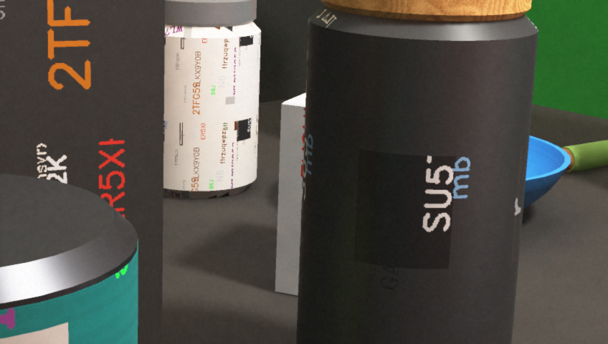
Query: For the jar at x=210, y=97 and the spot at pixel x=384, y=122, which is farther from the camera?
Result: the jar at x=210, y=97
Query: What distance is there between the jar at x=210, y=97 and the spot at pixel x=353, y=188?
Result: 11.0 inches
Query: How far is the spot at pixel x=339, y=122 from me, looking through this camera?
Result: 14.7 inches
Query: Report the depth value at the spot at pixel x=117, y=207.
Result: 15.4 inches
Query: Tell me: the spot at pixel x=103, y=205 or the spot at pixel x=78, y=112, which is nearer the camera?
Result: the spot at pixel x=103, y=205
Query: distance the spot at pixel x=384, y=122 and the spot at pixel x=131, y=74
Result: 3.2 inches
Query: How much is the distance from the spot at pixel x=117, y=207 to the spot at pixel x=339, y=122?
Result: 3.0 inches
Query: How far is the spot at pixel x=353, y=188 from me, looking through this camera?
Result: 14.8 inches
